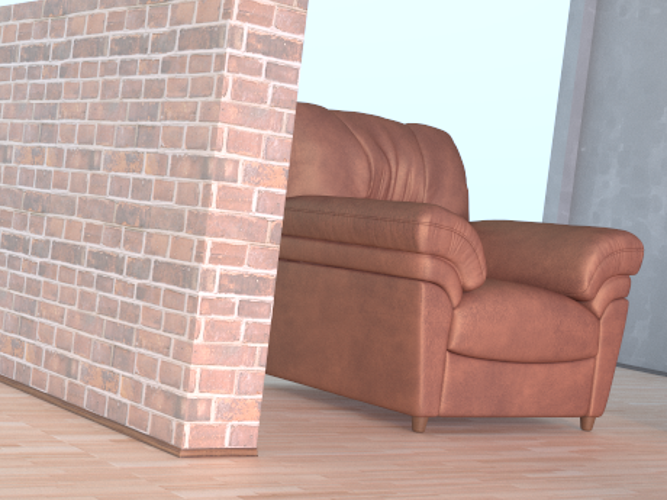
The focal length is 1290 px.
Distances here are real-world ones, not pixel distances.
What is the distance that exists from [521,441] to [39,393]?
133 cm

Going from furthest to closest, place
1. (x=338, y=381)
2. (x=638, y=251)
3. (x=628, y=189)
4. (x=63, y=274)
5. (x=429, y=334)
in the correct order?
(x=628, y=189) > (x=638, y=251) > (x=338, y=381) > (x=429, y=334) > (x=63, y=274)

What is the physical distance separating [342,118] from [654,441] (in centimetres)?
141

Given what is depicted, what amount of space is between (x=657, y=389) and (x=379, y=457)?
2.78 meters

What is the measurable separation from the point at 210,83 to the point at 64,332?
0.84 metres

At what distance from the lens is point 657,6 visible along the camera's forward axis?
6.44 meters

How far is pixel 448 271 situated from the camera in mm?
3494

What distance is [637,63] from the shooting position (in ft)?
21.4

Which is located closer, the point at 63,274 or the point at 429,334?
the point at 63,274

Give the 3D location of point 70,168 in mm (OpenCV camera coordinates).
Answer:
(-677, -209, 3278)

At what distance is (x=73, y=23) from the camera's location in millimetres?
3326

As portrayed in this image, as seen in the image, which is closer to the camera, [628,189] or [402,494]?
[402,494]

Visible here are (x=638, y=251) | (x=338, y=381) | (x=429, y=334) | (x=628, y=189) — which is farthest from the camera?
(x=628, y=189)

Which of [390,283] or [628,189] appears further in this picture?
[628,189]

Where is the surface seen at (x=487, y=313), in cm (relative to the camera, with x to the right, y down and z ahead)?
(43, 18, 358)

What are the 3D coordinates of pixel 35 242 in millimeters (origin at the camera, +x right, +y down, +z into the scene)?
(-798, -19, 3406)

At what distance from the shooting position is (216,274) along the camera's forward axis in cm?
278

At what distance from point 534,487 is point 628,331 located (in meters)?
3.62

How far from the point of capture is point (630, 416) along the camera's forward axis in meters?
4.47

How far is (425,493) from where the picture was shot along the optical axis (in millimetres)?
2713

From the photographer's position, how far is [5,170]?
3.59 metres

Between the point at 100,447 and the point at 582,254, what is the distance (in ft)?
5.65

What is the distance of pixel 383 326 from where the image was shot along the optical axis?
357 centimetres
